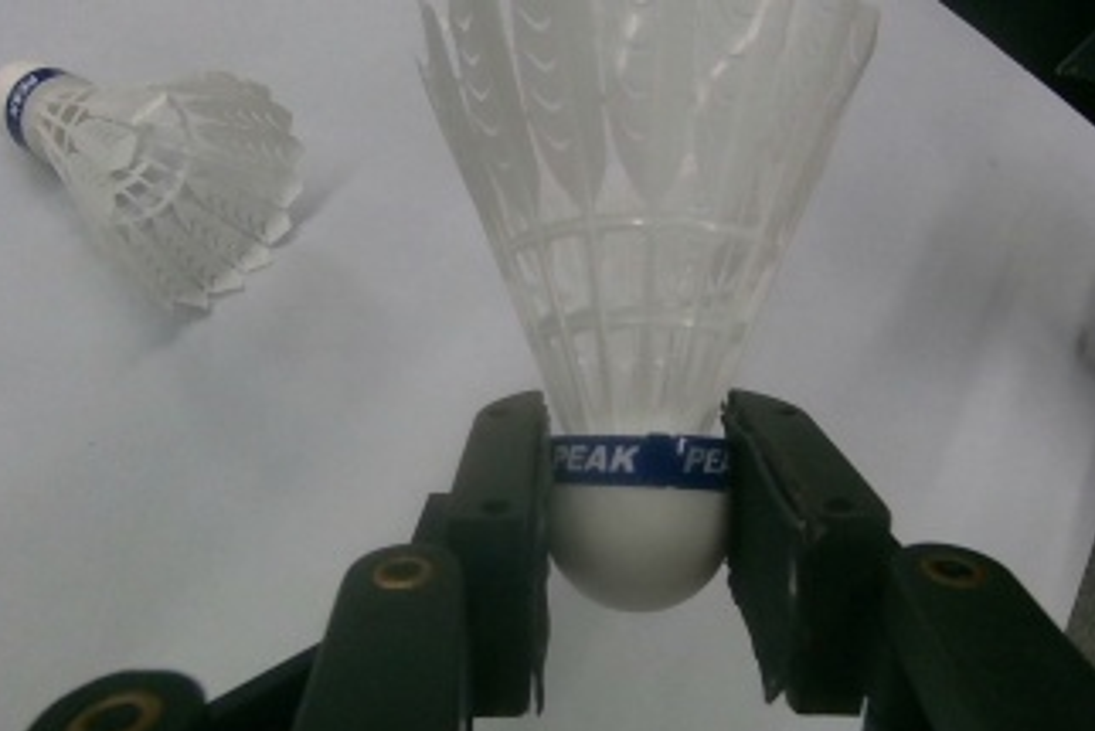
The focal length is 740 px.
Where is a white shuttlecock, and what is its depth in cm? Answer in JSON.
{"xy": [171, 154], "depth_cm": 17.6}
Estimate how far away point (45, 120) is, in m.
0.19
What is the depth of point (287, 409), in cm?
21.0
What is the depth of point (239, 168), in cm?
20.2
